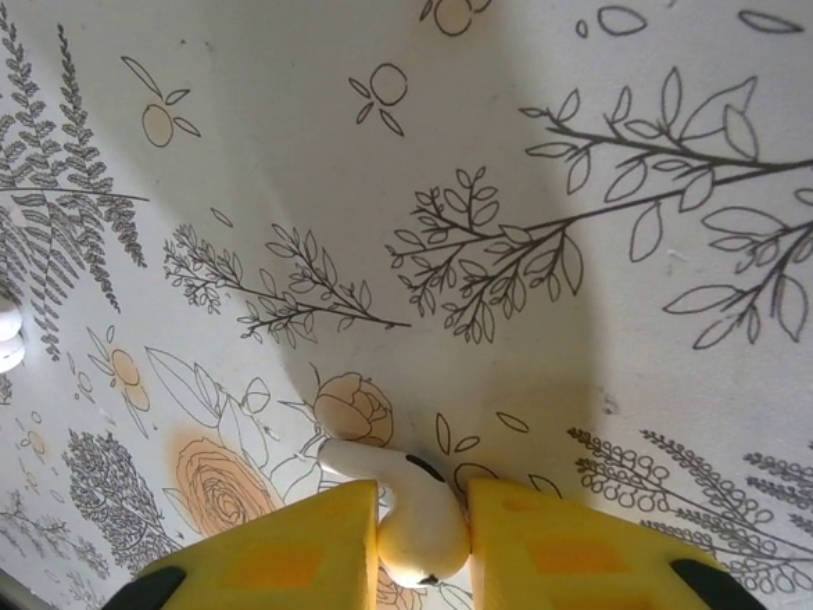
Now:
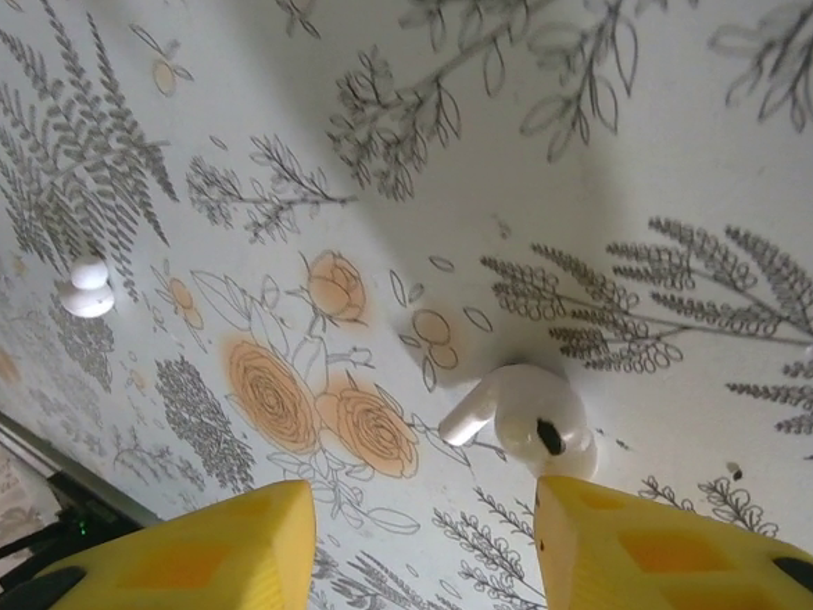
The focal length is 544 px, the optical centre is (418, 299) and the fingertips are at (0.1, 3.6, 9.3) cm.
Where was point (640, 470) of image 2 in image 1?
out of view
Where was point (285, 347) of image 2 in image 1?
[263, 458]
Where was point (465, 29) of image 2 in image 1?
[619, 181]
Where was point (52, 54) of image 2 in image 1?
out of view
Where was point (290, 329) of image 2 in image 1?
[276, 441]
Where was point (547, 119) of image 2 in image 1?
[705, 305]
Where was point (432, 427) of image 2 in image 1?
[450, 584]
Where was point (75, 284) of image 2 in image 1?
out of view
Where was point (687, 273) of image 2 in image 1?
out of view
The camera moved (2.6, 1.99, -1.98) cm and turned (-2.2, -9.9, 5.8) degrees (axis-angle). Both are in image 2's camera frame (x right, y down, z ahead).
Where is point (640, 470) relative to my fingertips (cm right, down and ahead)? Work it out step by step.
Match in image 1: out of view, so can't triangulate
Depth: about 9.2 cm
Right of the camera = (x - centre x) * depth / focal length = (640 - 418) * 9.2 / 544 = 3.8 cm
Down from the camera = (y - centre y) * depth / focal length = (470 - 299) * 9.2 / 544 = 2.9 cm
Offset = (right, down, depth) - fingertips = (3.8, 2.9, 9.2) - (0.1, 3.6, 9.3) = (3.7, -0.7, -0.1) cm
If I closed now, would that point be between the fingertips? maybe
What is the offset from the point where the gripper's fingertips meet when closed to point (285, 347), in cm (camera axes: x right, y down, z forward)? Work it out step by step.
Match in image 1: (263, 458)
Lens distortion: small
With the camera's turn undone = (263, 458) rotated by (2.2, 9.9, -5.8) degrees = (377, 441)
Disparity in y = 441 - 347 = 94 px
Pixels from centre = 441 - 299 = 142 px
Depth = (focal length * move down - pixels from centre * move ahead) / disparity = (544 * 1.99 - 142 * (-1.98)) / 94 = (1082.56 - (-281.16)) / 94 = 1363.72 / 94 = 14.5 cm
Right of the camera = (x - centre x) * depth / focal length = (285 - 418) * 14.5 / 544 = -3.5 cm
Down from the camera = (y - centre y) * depth / focal length = (347 - 299) * 14.5 / 544 = 1.3 cm
Offset = (right, down, depth) - fingertips = (-3.5, 1.3, 14.5) - (0.1, 3.6, 9.3) = (-3.6, -2.3, 5.2) cm
If I closed now, would that point be between the fingertips? no
